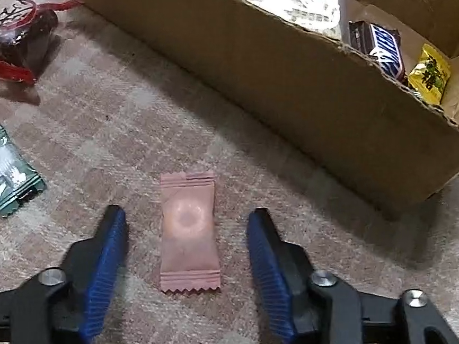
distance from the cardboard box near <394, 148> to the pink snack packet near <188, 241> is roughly 83 mm
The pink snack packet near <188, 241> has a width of 20 mm.
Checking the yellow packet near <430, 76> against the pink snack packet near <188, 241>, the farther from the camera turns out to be the yellow packet.
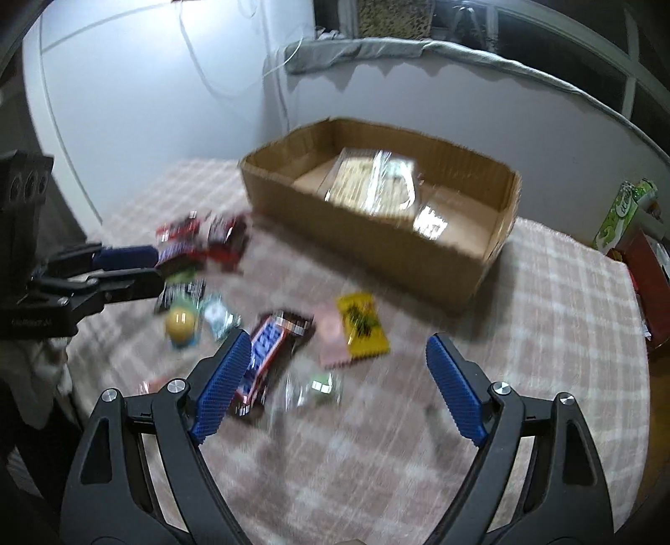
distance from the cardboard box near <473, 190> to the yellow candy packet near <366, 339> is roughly 214 mm
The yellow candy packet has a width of 26 mm.
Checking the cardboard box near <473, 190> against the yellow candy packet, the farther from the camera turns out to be the cardboard box.
